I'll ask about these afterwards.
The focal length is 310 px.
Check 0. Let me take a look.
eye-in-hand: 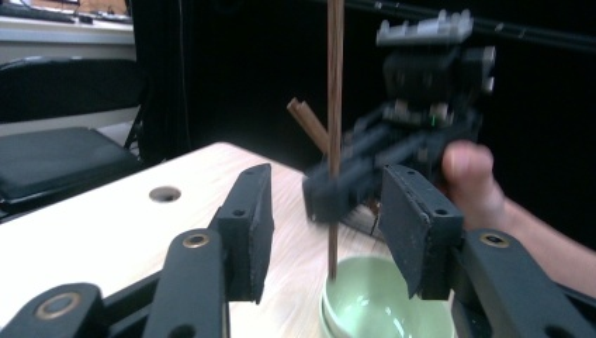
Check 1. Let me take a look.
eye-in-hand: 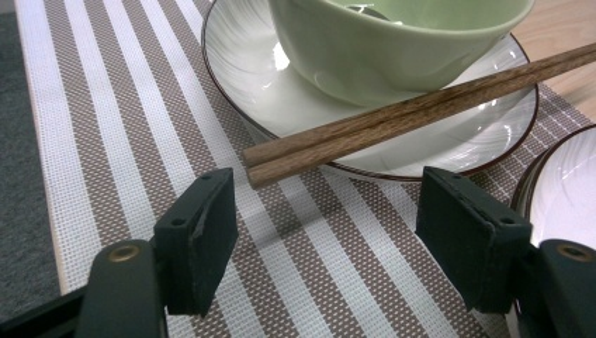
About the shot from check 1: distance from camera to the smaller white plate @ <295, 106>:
176 mm.
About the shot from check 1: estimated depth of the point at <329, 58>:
125 mm.
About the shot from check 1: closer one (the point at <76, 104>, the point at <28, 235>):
The point at <76, 104>.
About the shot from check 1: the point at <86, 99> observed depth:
163 mm.
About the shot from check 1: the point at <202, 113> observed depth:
167 mm.
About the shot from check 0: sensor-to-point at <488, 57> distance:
174 mm.
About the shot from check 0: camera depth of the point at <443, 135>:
180 mm.
